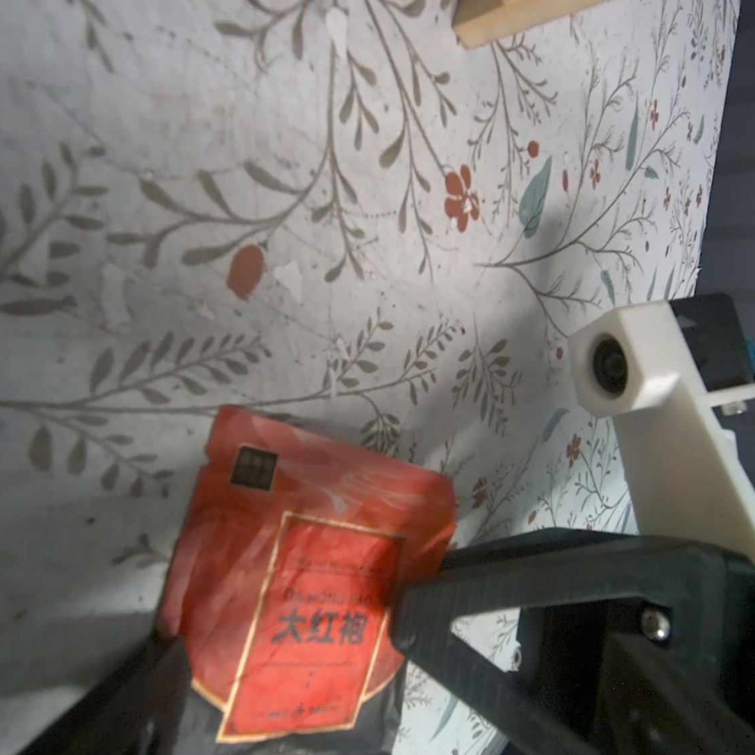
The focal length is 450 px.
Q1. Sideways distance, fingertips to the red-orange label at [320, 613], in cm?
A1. About 2 cm to the left.

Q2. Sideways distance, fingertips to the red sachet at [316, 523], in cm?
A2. About 2 cm to the left.

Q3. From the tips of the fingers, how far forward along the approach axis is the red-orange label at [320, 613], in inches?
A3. Approximately 1 in.

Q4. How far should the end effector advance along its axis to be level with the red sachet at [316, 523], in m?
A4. 0.03 m in the pointing direction.

